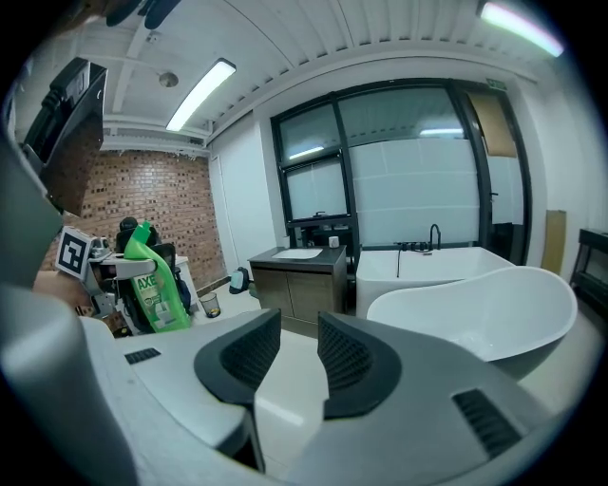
Which of these two is further from the camera: the point at (240, 143), the point at (227, 225)?
point at (227, 225)
Quick one: depth of the point at (332, 143) (m)? Digits only.
1.53
Distance of the point at (202, 257) from camera < 1 m? Answer yes or no.
No.
Camera-to-point at (249, 111) range (m)? Digits only.
1.51
